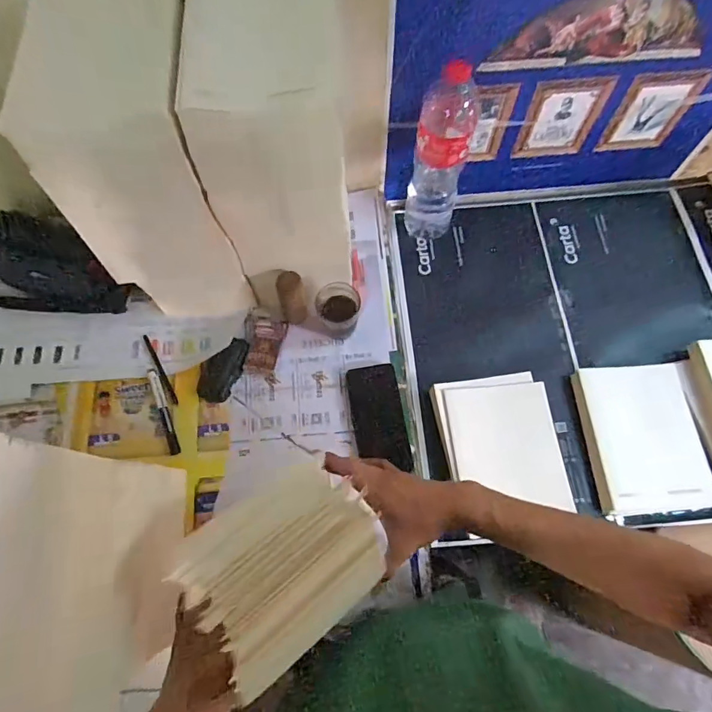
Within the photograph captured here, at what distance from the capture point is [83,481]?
41.9 cm

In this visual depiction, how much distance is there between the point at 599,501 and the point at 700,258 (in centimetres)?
51.8

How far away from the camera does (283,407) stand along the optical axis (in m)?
0.721

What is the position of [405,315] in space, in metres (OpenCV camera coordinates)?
(0.089, -0.073, 0.809)

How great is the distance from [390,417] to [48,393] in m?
0.565

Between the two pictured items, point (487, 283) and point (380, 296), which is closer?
point (380, 296)

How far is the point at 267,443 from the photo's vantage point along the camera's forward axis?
0.705m

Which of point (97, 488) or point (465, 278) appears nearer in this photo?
point (97, 488)

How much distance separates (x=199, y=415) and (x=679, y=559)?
62.7 cm

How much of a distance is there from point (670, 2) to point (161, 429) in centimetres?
94.5

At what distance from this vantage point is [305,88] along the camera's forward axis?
0.637m

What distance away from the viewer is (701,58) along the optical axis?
2.217 ft

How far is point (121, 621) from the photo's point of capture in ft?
1.534

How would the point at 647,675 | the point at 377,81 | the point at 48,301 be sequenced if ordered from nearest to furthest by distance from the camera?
the point at 647,675, the point at 377,81, the point at 48,301

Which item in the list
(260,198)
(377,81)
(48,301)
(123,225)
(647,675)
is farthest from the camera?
(48,301)

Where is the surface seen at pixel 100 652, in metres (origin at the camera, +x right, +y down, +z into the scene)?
(-0.249, 0.289, 0.439)

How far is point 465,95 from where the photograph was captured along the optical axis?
2.070 feet

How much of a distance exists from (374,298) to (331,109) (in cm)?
29.7

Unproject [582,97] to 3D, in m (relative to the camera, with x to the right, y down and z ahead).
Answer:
(0.366, -0.417, 0.729)

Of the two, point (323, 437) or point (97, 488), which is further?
point (323, 437)

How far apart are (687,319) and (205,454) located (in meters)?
0.879

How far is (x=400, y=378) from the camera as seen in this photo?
2.404 feet

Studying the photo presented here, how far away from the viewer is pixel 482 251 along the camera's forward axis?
2.910 feet
